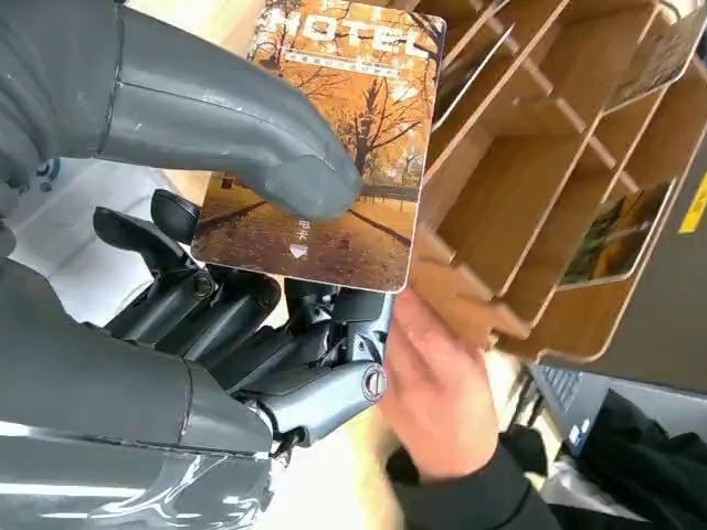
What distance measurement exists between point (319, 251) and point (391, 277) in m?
0.020

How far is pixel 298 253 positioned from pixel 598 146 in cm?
20.9

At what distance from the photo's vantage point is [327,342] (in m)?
0.133

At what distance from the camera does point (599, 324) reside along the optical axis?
0.781ft

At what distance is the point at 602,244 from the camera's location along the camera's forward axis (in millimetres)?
242

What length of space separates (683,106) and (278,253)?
0.272 m

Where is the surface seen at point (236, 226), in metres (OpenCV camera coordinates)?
(-0.030, -0.010, 0.124)

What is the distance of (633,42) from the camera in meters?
0.254

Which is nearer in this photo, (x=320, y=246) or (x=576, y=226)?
(x=320, y=246)

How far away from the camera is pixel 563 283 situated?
0.802 feet

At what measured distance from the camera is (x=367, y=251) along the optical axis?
0.124m

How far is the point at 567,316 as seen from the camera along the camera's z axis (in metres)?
0.252

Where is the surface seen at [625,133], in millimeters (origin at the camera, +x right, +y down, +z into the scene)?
(146, -71, 259)

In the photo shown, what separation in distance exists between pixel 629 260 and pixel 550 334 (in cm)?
5.6

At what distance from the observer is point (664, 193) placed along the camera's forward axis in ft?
0.775

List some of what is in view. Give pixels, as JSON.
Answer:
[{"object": "hotel card", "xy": [386, 130]}]

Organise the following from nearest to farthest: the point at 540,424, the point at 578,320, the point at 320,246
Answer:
the point at 320,246 < the point at 578,320 < the point at 540,424
